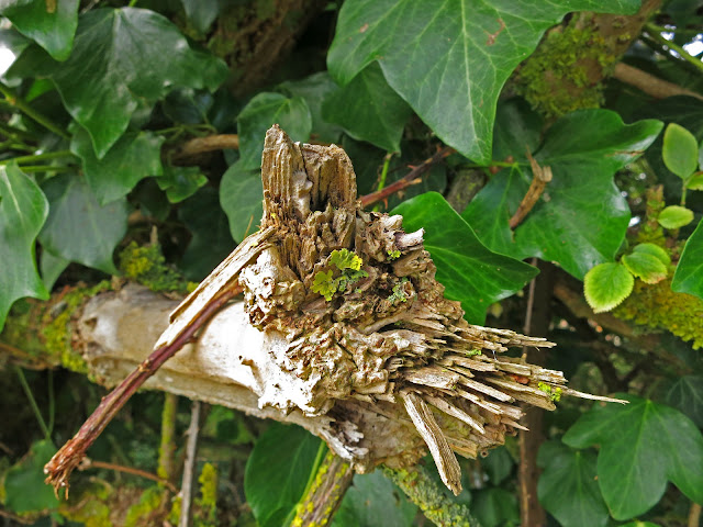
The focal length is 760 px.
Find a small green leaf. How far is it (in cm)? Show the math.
Location: (462, 256)
Edges: (409, 200), (503, 298)
Apparent size = sqrt((503 - 409)^2 + (298 - 200)^2) = 136 px
Real size: about 4.8 cm
Distance = focal length * real size / apparent size = 760 * 4.8 / 136 = 26.8 cm
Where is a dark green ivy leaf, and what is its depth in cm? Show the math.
Location: (570, 193)
Edges: (495, 250), (658, 121)
Apparent size = sqrt((658 - 495)^2 + (250 - 121)^2) = 208 px
Real size: about 8.2 cm
Distance = focal length * real size / apparent size = 760 * 8.2 / 208 = 30.0 cm
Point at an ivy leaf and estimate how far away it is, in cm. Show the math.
Location: (126, 69)
Edges: (60, 91), (221, 60)
Apparent size = sqrt((221 - 60)^2 + (91 - 60)^2) = 164 px
Real size: about 7.1 cm
Distance = focal length * real size / apparent size = 760 * 7.1 / 164 = 32.9 cm
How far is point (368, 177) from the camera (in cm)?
33.6
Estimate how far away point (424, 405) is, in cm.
22.1
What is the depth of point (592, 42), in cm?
31.4
